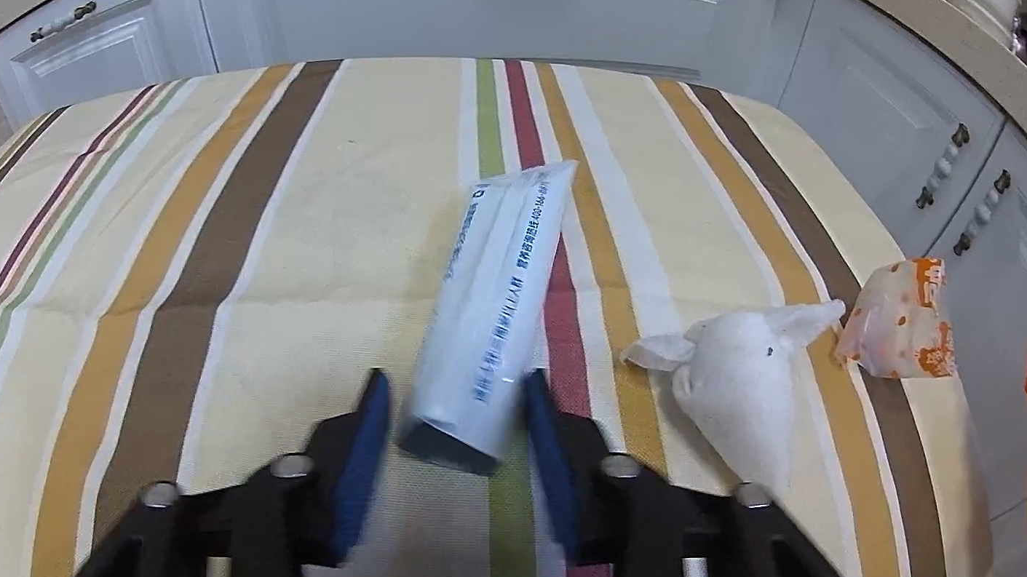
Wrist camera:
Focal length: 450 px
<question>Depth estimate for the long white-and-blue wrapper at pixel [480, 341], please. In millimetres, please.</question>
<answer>It's 118 millimetres away.</answer>
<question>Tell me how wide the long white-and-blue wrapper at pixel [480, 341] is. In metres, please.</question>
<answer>Close to 0.030 metres.</answer>
